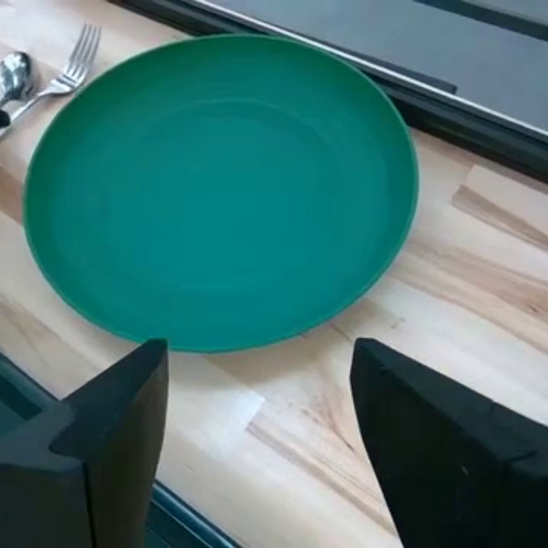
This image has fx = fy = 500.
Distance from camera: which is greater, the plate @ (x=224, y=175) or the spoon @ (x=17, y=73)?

spoon

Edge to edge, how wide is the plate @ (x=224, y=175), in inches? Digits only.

10.0

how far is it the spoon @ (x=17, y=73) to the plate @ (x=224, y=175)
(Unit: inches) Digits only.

9.2

